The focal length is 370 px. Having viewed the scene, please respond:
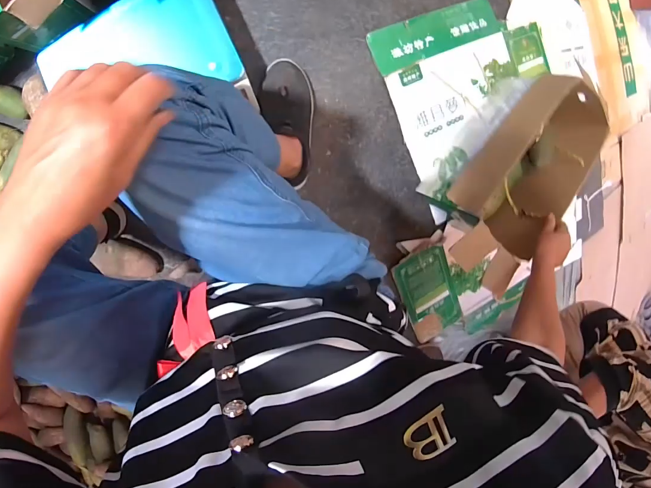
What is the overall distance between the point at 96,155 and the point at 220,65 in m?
0.43

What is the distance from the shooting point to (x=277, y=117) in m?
0.60

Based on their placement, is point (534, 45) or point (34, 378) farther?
point (534, 45)

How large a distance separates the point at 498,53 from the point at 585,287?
2.902 ft

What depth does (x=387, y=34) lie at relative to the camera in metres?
0.65

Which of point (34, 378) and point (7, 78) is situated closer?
point (34, 378)

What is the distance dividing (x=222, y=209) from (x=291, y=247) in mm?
86

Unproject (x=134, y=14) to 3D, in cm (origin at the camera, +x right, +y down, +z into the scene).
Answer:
(-31.3, -37.3, 45.9)

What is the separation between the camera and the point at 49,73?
1.481ft

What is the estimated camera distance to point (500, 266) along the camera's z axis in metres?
0.57

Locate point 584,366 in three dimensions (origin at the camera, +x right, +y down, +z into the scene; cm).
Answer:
(45.0, 22.3, 49.8)

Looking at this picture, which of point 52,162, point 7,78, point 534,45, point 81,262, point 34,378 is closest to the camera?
point 52,162

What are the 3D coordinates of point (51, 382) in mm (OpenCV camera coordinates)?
(-280, 153, 285)

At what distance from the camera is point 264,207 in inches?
13.69

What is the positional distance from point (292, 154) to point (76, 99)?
1.473 feet

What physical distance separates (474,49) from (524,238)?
43.3cm

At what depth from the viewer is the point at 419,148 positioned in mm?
757

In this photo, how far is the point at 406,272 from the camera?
0.85 metres

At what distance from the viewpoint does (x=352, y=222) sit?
30.79 inches

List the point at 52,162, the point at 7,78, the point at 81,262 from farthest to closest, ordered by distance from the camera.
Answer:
the point at 7,78, the point at 81,262, the point at 52,162

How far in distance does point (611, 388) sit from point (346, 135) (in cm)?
66.9

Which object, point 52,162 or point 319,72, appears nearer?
point 52,162

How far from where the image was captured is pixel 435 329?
93.5 cm
